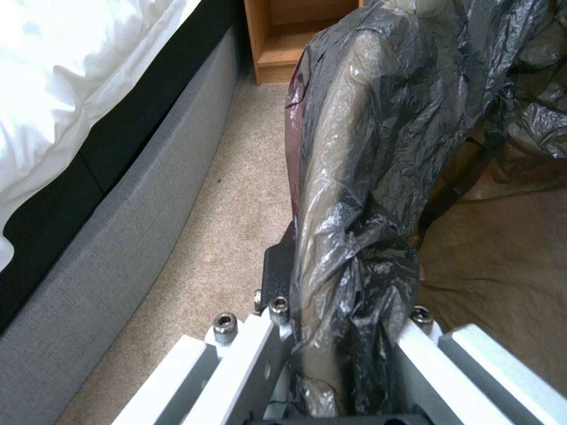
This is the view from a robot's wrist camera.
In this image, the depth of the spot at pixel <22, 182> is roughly 0.339 meters.
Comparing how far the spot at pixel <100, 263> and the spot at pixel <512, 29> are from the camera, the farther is the spot at pixel <100, 263>.
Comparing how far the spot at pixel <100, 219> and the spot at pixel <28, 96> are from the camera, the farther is the spot at pixel <100, 219>.
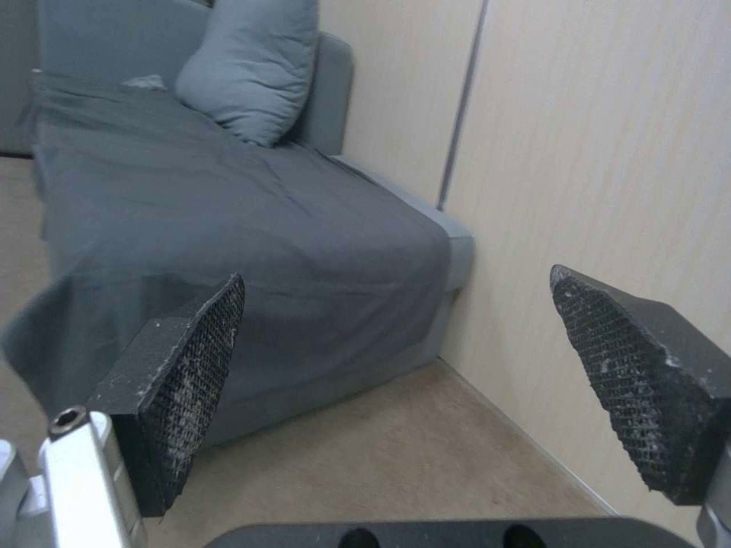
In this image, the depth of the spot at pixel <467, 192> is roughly 0.910 meters.
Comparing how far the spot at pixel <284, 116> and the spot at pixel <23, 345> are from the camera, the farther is the spot at pixel <284, 116>.
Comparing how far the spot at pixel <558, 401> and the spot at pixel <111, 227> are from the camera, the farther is the spot at pixel <558, 401>.
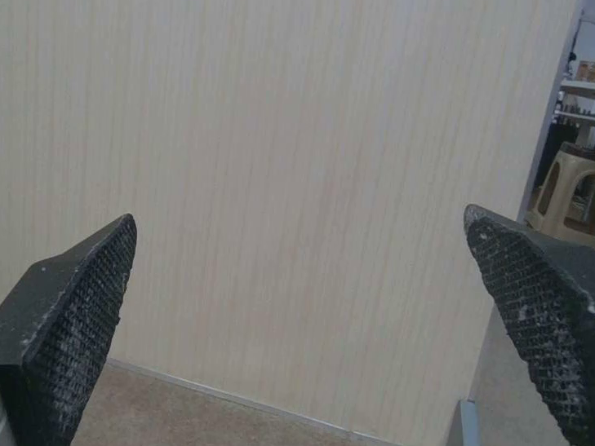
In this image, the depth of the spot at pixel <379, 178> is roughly 0.583 meters.
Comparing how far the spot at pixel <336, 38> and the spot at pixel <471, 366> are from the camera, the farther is the spot at pixel <471, 366>.
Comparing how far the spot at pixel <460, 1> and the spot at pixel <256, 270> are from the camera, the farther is the spot at pixel <256, 270>.
